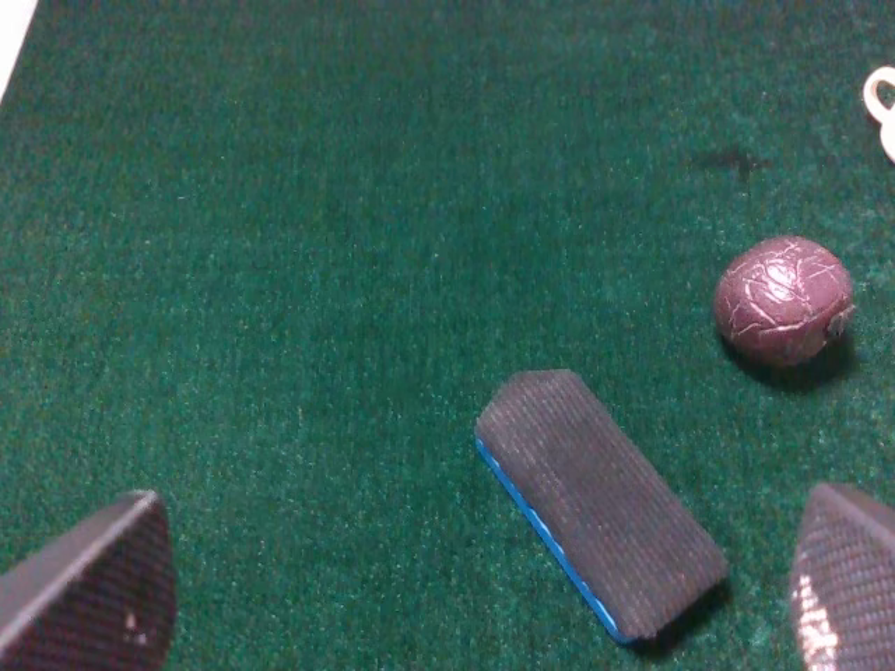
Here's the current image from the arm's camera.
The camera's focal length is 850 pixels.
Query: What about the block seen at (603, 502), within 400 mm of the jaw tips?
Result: yes
